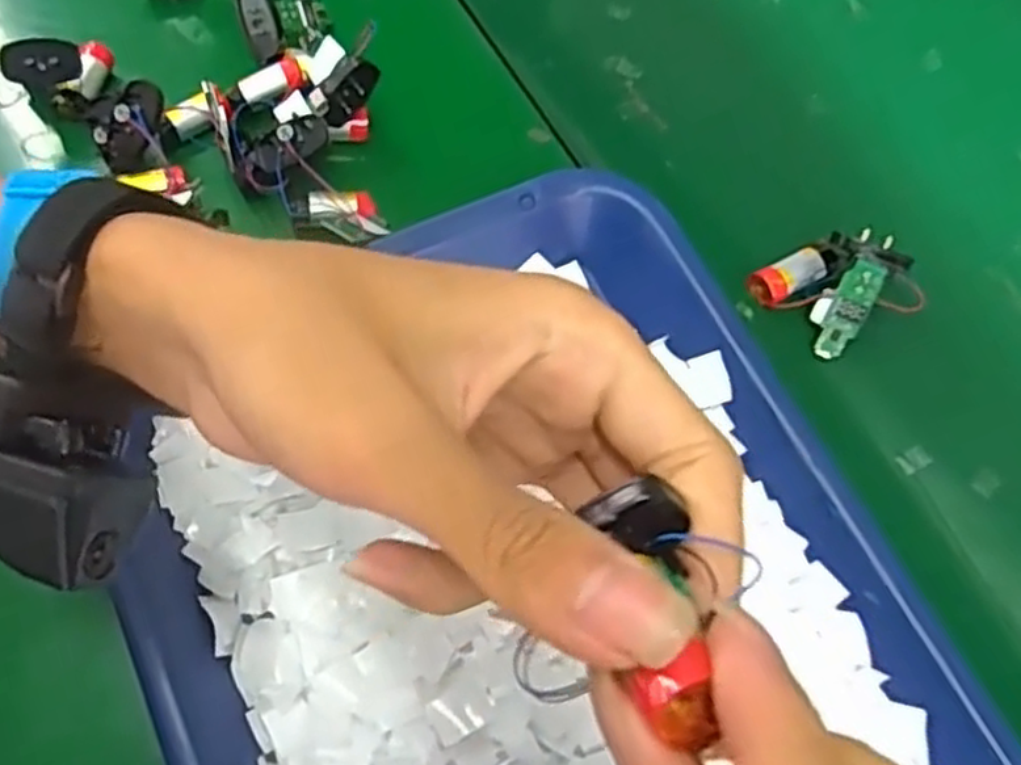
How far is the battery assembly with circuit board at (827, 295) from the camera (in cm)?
38.0
